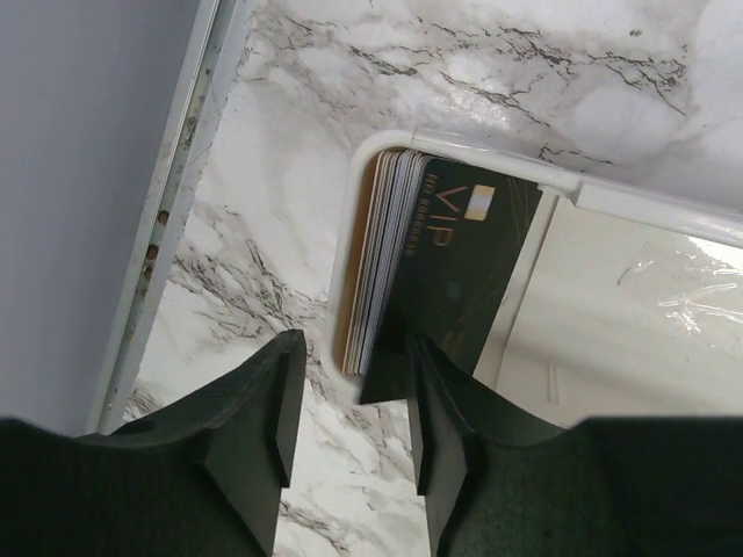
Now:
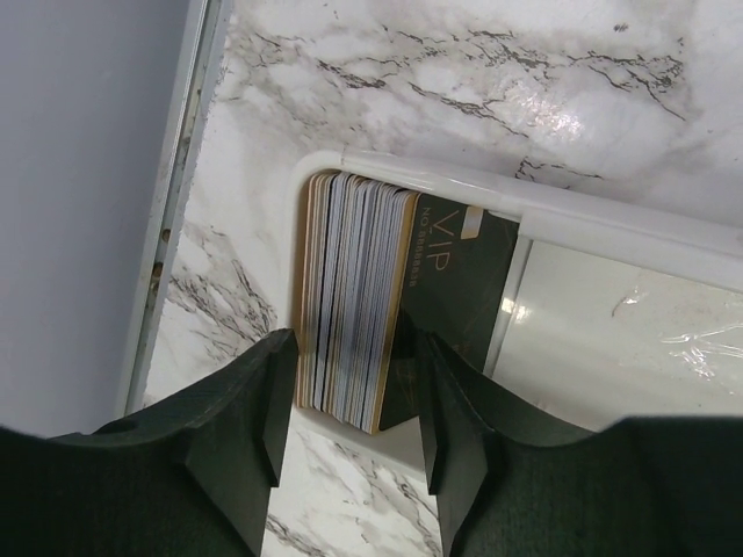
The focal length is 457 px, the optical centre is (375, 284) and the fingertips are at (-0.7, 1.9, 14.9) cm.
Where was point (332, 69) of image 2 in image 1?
[364, 55]
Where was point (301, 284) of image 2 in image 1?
[359, 254]
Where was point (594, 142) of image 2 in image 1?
[607, 131]
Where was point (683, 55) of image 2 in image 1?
[686, 59]
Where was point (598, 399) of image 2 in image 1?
[600, 359]
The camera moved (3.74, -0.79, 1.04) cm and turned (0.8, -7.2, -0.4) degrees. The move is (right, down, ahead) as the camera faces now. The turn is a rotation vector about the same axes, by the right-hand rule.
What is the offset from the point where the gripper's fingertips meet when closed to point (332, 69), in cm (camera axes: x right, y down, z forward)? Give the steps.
Match in image 1: (364, 55)
Lens distortion: small
With the camera's turn undone = (364, 55) rotated by (-0.8, 7.2, 0.4) degrees = (423, 62)
Shift in x = 423 − 332 = 91 px
Pixels from centre = 423 − 375 = 48 px
Depth = (focal length × move right − pixels from centre × move ahead) / shift = (457 × 3.74 − 48 × 1.04) / 91 = (1709.18 − 49.92) / 91 = 1659.26 / 91 = 18.2 cm
Right of the camera = (x − centre x) × depth / focal length = (332 − 375) × 18.2 / 457 = -1.7 cm
Down from the camera = (y − centre y) × depth / focal length = (69 − 284) × 18.2 / 457 = -8.6 cm
From the fingertips = (right, down, depth) − fingertips = (-1.7, -8.6, 18.2) − (-0.7, 1.9, 14.9) = (-1.0, -10.5, 3.3) cm
Between the fingers? no
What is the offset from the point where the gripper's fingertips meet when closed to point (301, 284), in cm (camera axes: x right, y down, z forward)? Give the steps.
Match in image 1: (359, 254)
Lens distortion: small
With the camera's turn undone = (359, 254) rotated by (-0.8, 7.2, 0.4) degrees = (417, 260)
Shift in x = 417 − 301 = 116 px
Pixels from centre = 417 − 375 = 42 px
Depth = (focal length × move right − pixels from centre × move ahead) / shift = (457 × 3.74 − 42 × 1.04) / 116 = (1709.18 − 43.68) / 116 = 1665.5 / 116 = 14.4 cm
Right of the camera = (x − centre x) × depth / focal length = (301 − 375) × 14.4 / 457 = -2.3 cm
Down from the camera = (y − centre y) × depth / focal length = (284 − 284) × 14.4 / 457 = 0.0 cm
From the fingertips = (right, down, depth) − fingertips = (-2.3, 0.0, 14.4) − (-0.7, 1.9, 14.9) = (-1.6, -1.9, -0.5) cm
Between the fingers? maybe
